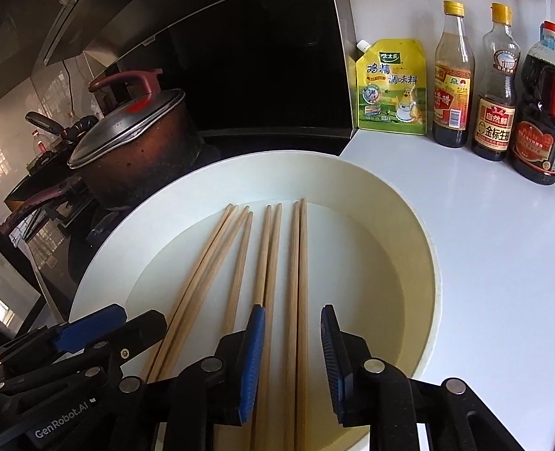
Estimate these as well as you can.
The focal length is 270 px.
Input: Need depth of point (227, 333) from the camera. I need it in meters. Format: JSON
Output: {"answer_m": 0.196}
Input: Order point (266, 275) and point (319, 25) by distance to the camera: which is closest? Format: JSON
Output: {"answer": "point (266, 275)"}
Input: From where this photo was taken, how far away is point (401, 404)? I need it in meters. Format: JSON
Output: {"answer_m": 0.054}
Input: Give me the range from the camera to point (154, 428). I need it in meters. Format: JSON
Output: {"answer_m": 0.057}
Input: Judging by depth only, is point (398, 118) nearer to the viewer than point (207, 226)? Format: JSON
Output: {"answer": false}
Input: Distance between point (154, 428) and point (401, 404) please
I need it in meters. Format: JSON
Output: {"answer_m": 0.072}
